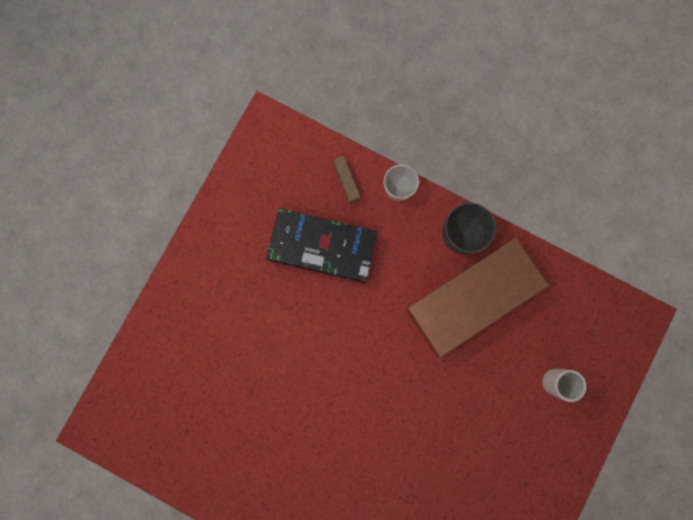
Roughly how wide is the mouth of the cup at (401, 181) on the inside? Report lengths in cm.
6.0
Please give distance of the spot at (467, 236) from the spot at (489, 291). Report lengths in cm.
12.3
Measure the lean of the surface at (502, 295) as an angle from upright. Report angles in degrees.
90
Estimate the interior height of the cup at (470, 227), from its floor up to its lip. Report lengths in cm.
6.3
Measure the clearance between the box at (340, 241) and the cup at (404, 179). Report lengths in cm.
7.0
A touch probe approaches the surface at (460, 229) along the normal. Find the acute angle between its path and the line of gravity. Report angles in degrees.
0
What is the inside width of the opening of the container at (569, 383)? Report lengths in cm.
4.6
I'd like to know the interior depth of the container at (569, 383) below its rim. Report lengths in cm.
7.0
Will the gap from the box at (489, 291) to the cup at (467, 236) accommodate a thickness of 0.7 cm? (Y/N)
Y
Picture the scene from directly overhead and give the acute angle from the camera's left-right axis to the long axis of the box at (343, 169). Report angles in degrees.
69
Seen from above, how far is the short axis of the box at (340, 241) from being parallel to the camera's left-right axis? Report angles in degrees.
78
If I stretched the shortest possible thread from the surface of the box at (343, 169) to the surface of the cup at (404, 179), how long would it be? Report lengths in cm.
4.9
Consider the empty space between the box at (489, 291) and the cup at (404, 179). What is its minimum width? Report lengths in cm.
16.9
